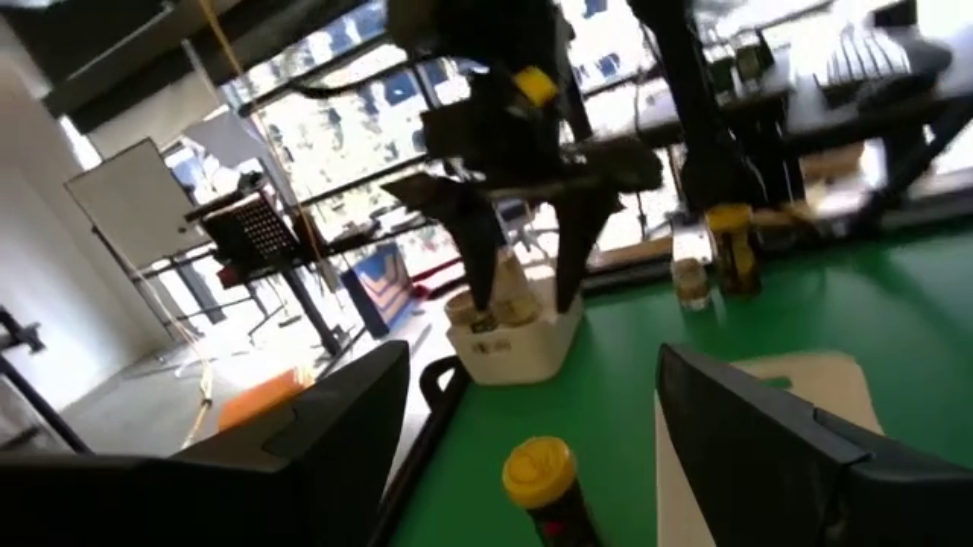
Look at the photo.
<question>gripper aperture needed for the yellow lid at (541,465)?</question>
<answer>Close to 4.7 cm.</answer>
